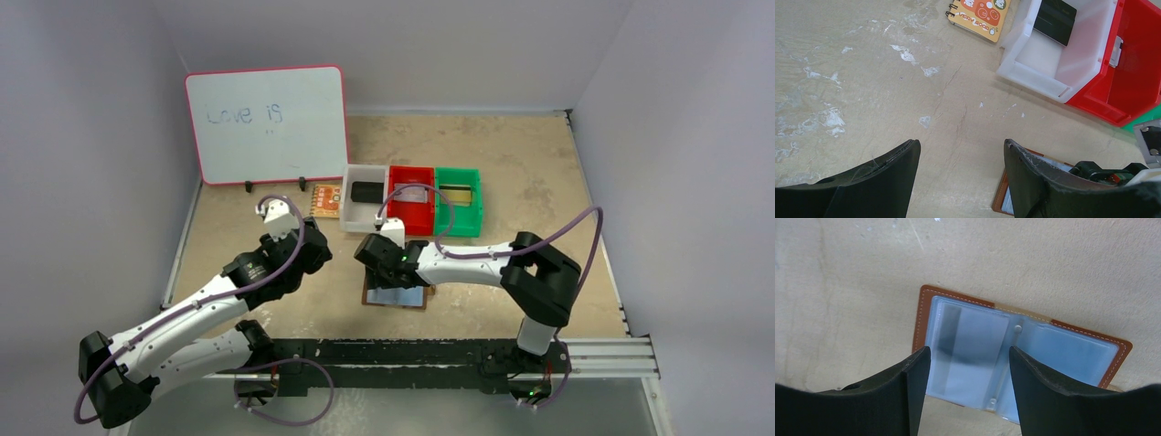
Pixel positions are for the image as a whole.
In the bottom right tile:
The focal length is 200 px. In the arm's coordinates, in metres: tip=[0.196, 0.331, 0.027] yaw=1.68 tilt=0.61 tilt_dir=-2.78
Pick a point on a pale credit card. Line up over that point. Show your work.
Pale credit card: at (975, 349)
Going straight down, the gripper lands at: (972, 343)
Gap right in the picture ≈ 0.002 m
Gap up in the picture ≈ -0.006 m
Picture right, in the arm's axes = (cos(yaw), sin(yaw)) = (cos(1.68), sin(1.68)) = (-0.109, 0.994)
Picture up, in the arm's axes = (-sin(yaw), cos(yaw)) = (-0.994, -0.109)
Move = gap right · picture right + gap up · picture up = 0.002 · (-0.109, 0.994) + (-0.006) · (-0.994, -0.109) = (0.006, 0.003) m
Goal = tip + move = (0.196, 0.331) + (0.006, 0.003) = (0.202, 0.334) m
Distance to move = √(0.006² + 0.003²) = 0.007 m
Lined up before moving (within 0.02 m)? 0.007 < 0.02, so yes
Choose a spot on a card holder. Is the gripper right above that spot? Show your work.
Card holder: at (1066, 347)
Going straight down, the gripper lands at: (972, 343)
Gap right in the picture ≈ 0.073 m
Gap up in the picture ≈ 0.000 m
Picture right, in the arm's axes = (cos(yaw), sin(yaw)) = (cos(1.68), sin(1.68)) = (-0.109, 0.994)
Picture up, in the arm's axes = (-sin(yaw), cos(yaw)) = (-0.994, -0.109)
Move = gap right · picture right + gap up · picture up = 0.073 · (-0.109, 0.994) + 0.000 · (-0.994, -0.109) = (-0.008, 0.073) m
Goal = tip + move = (0.196, 0.331) + (-0.008, 0.073) = (0.188, 0.404) m
Distance to move = √((-0.008)² + 0.073²) = 0.073 m
Lined up (within 0.02 m)? 0.073 ≥ 0.02, so no
